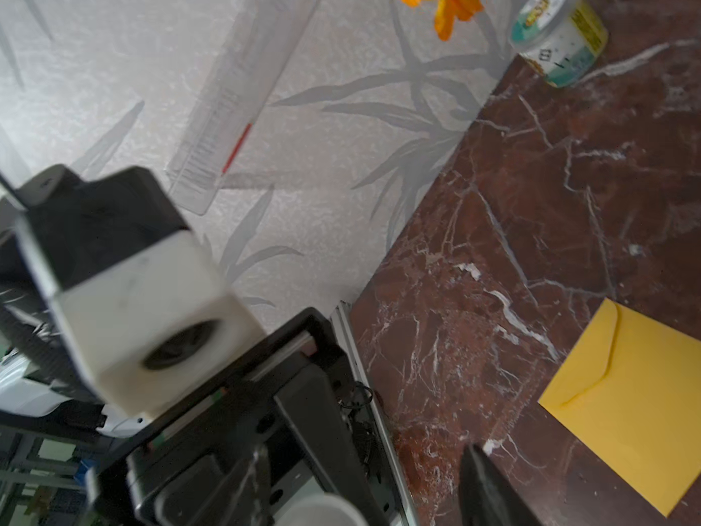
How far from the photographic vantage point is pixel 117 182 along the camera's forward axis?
86 millimetres

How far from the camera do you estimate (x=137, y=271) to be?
0.246ft

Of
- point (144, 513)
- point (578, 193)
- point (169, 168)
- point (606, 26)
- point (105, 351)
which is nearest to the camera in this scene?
point (105, 351)

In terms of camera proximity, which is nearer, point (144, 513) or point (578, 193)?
point (144, 513)

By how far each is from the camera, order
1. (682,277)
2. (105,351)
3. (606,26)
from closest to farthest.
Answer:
(105,351)
(682,277)
(606,26)

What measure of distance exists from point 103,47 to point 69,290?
2.002 ft

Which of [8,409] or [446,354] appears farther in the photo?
[446,354]

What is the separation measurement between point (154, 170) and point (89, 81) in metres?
0.139

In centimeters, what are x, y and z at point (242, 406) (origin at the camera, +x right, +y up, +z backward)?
(-4.0, -5.0, -12.9)

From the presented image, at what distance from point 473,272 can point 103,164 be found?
0.603 meters

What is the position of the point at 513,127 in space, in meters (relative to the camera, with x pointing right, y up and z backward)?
(0.245, 0.189, -0.504)

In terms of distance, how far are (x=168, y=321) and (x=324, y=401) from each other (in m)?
0.071

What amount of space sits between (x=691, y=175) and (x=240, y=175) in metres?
0.600

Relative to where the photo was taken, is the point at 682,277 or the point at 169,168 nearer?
the point at 682,277

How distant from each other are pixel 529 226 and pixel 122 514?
43.4cm

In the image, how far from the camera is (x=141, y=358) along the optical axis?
7.1 cm

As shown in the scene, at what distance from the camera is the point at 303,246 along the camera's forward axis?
0.701m

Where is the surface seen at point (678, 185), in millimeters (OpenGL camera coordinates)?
(290, 63, -292)

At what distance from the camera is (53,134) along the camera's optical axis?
0.542 m

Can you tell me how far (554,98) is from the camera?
1.508ft

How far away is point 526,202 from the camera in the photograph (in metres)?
0.430

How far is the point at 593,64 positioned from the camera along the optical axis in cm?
42.5

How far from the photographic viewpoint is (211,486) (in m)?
0.114
